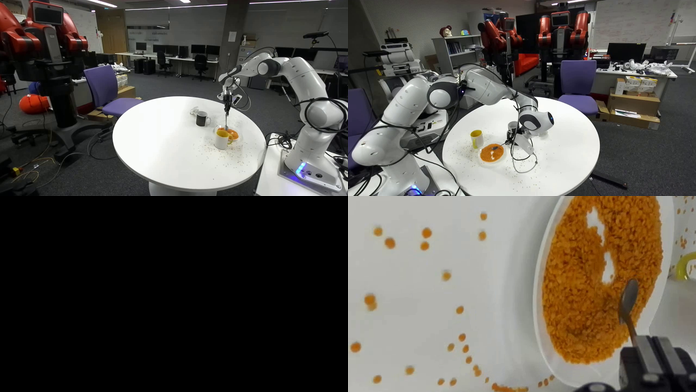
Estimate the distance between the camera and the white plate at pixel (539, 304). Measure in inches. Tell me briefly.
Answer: Depth: 9.4 inches.
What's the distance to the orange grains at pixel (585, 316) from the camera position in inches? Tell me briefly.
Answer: Close to 11.2 inches.
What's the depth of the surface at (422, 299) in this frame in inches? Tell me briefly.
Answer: Somewhere near 7.7 inches.
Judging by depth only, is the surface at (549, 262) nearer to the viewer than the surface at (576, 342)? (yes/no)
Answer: yes
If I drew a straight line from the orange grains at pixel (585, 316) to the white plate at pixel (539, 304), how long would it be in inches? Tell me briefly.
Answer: 2.4 inches
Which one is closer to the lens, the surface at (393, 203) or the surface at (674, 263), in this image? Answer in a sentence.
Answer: I'd say the surface at (393, 203).
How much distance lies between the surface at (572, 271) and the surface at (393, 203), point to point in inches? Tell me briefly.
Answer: Around 4.9 inches, point to point.
